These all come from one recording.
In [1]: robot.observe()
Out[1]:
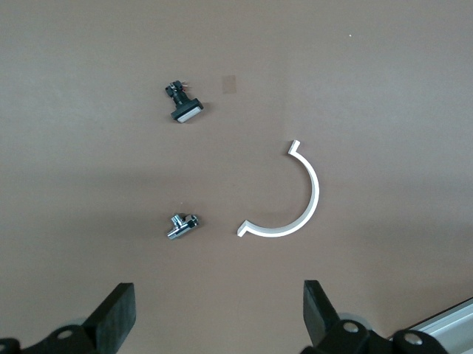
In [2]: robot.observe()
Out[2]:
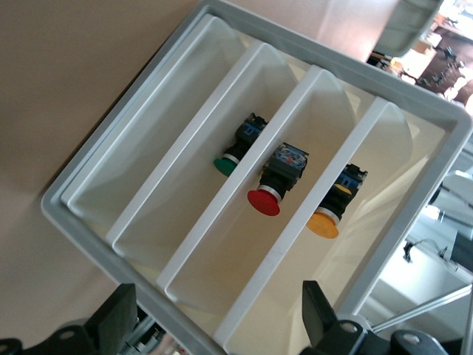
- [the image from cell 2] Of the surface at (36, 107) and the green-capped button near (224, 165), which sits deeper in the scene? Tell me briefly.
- Farther: the green-capped button near (224, 165)
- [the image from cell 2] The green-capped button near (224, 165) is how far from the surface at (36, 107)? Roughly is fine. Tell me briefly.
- Estimated: 20cm.
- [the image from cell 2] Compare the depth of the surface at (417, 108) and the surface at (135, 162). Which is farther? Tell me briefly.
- Looks like the surface at (135, 162).
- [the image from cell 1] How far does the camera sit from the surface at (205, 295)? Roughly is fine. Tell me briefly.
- It's 55cm away.
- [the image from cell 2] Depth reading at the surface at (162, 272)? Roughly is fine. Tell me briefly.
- Roughly 24cm.
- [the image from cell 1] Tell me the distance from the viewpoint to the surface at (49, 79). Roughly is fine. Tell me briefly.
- About 49cm.
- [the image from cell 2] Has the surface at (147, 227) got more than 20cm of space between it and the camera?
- Yes.
